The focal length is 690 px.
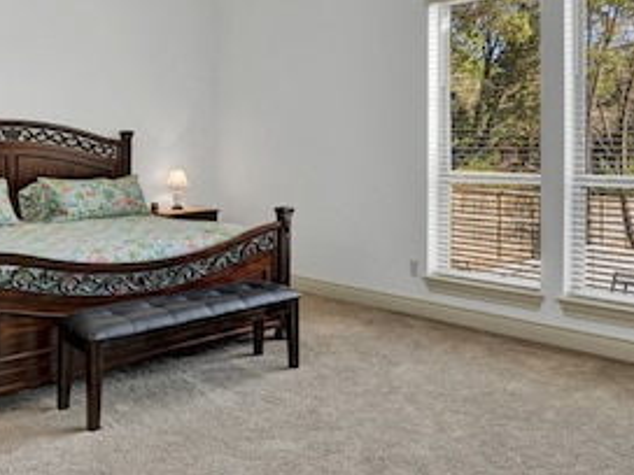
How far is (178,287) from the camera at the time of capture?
3658 millimetres

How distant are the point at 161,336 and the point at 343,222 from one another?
2.33 m

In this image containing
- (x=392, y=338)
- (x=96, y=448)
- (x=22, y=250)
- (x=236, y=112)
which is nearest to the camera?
(x=96, y=448)

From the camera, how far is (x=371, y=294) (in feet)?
16.9

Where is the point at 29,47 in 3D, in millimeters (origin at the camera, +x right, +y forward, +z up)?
(-2154, 5069, 1433)

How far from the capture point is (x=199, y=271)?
12.3 feet

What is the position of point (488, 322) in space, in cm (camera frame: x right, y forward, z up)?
(109, 444, -52)

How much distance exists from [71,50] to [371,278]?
9.60ft

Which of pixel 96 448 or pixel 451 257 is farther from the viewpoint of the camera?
pixel 451 257

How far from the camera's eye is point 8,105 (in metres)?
5.03

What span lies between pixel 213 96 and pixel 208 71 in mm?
239

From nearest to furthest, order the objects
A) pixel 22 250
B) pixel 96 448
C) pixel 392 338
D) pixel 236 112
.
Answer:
1. pixel 96 448
2. pixel 22 250
3. pixel 392 338
4. pixel 236 112

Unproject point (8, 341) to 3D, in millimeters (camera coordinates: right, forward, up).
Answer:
(-1356, 3167, -437)

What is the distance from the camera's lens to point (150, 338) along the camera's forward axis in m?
3.20

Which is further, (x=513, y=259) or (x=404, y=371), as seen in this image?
(x=513, y=259)

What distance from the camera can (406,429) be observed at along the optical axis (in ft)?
9.79

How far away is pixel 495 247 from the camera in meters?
4.46

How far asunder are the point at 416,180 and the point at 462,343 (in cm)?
117

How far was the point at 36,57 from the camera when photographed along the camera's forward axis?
5.12 metres

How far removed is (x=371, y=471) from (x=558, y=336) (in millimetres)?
1938

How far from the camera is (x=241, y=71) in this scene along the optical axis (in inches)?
237

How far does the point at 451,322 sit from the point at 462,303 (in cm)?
15

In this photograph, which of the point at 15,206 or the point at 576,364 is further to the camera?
the point at 15,206
